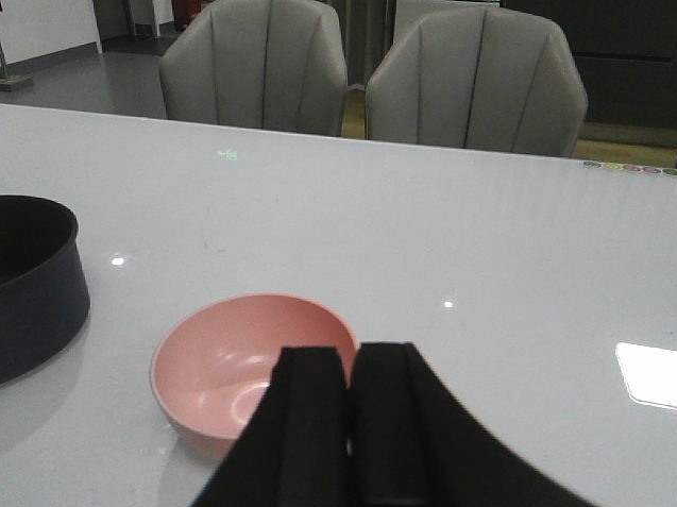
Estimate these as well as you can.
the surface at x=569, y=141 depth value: 1.132 m
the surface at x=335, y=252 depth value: 0.572 m
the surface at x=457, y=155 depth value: 0.830 m
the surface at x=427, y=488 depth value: 0.078 m
